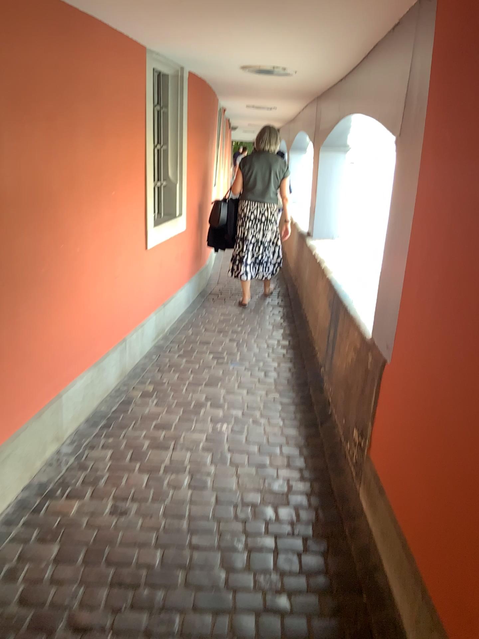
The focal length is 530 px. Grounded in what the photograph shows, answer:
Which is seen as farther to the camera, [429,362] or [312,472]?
[312,472]

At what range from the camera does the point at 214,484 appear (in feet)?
7.77

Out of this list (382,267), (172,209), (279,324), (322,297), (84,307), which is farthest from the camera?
(279,324)

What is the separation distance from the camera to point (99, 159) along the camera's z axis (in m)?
2.77

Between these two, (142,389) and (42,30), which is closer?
(42,30)

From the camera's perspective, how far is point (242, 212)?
4.89 m

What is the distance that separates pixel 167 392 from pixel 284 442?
0.87 meters

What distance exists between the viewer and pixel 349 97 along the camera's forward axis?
334 cm

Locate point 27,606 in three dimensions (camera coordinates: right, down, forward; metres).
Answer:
(-0.67, 0.94, 1.70)

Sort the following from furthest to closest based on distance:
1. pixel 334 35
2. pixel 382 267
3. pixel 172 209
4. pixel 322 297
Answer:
1. pixel 172 209
2. pixel 322 297
3. pixel 334 35
4. pixel 382 267

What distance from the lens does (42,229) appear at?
225 cm

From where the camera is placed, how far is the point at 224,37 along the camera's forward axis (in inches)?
107

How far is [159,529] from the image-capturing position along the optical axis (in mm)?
2068

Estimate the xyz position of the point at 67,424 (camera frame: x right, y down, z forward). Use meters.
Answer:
(-0.86, 0.56, 2.69)

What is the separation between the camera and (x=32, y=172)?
212cm

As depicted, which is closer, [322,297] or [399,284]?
[399,284]

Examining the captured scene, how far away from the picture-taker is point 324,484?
7.89 feet

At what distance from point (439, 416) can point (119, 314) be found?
2.24m

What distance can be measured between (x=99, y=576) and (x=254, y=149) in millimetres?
3864

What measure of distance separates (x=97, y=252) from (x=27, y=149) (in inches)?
33.4

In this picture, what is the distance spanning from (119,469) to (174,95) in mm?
2913

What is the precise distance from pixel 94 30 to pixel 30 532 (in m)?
2.22

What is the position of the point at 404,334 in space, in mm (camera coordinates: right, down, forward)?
(590, 78, 1895)
